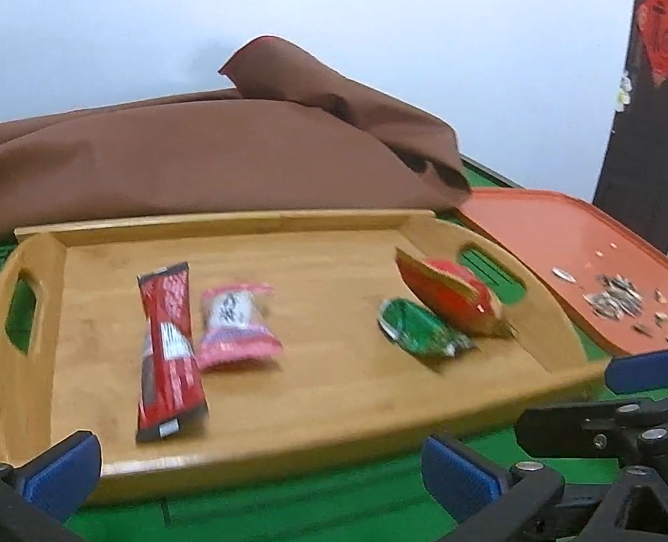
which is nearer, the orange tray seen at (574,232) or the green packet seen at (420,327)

The green packet

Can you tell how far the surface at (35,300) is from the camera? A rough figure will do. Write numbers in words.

Thirty centimetres

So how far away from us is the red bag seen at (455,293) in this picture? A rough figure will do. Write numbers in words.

Thirty centimetres

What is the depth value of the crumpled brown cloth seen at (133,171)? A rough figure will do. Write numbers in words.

Forty-one centimetres

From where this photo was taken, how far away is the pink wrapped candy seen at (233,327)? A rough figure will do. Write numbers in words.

Twenty-seven centimetres

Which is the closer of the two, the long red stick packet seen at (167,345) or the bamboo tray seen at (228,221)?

The long red stick packet

